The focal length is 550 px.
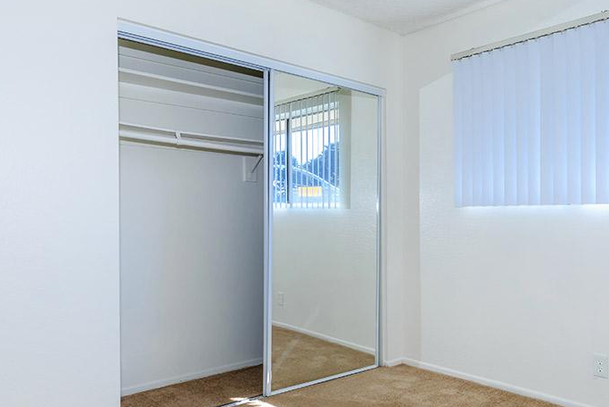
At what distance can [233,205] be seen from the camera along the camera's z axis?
4284 mm

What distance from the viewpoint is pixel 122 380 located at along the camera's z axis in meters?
3.79

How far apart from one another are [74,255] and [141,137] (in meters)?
1.15

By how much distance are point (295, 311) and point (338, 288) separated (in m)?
0.39

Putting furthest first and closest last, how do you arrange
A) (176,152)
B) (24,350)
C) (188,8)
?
(176,152)
(188,8)
(24,350)

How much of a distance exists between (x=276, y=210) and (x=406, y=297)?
4.52 ft

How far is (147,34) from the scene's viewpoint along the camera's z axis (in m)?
3.15

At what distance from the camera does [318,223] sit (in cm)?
385

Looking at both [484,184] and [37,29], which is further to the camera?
[484,184]

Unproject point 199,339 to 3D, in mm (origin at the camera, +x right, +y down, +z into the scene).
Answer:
(-737, 986, 4136)

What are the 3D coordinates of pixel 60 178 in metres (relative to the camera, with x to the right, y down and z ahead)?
(-1.13, -0.12, 2.85)

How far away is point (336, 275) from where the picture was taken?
396 centimetres

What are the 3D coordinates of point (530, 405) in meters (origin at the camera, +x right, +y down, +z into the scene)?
(1.38, 1.24, 3.17)

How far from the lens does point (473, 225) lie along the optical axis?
3.74m

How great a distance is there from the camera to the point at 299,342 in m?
3.79

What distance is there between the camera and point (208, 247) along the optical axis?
4.18 metres

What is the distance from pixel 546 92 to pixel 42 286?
9.60 ft

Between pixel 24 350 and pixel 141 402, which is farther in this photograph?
pixel 141 402

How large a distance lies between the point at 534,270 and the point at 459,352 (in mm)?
889

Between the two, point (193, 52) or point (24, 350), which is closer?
point (24, 350)

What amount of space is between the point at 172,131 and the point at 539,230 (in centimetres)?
250

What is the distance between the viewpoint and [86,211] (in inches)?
115

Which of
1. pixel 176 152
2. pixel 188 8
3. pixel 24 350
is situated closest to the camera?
pixel 24 350
